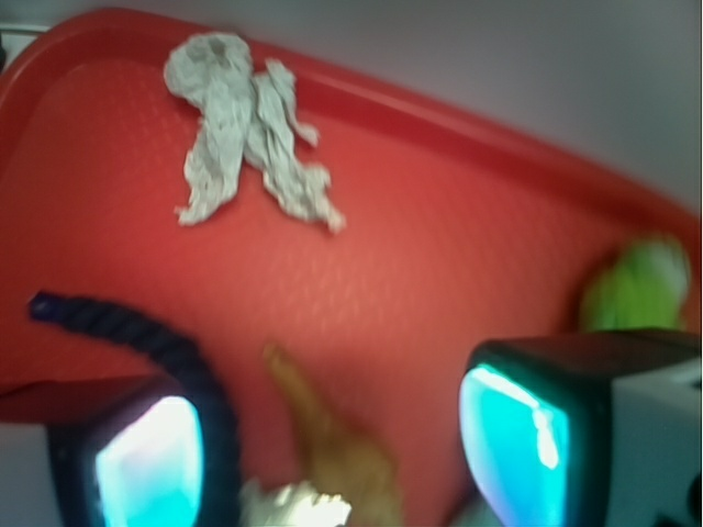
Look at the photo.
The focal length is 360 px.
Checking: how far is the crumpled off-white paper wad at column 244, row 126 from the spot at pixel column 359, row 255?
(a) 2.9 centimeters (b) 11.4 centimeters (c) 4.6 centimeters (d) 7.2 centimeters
d
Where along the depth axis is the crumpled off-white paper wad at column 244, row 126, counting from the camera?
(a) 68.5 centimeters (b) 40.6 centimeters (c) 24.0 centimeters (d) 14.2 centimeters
d
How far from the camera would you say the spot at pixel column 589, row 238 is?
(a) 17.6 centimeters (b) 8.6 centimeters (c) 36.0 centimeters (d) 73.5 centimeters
a
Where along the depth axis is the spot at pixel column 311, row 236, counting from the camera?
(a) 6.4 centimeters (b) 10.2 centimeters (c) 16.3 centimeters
c
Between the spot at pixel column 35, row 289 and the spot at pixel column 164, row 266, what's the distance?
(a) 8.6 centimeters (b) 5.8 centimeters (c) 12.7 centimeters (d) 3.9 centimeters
b
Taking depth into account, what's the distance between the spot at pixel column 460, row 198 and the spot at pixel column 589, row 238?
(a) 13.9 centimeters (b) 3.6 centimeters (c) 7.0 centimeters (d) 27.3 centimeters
c
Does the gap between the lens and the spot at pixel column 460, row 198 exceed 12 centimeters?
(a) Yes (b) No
a
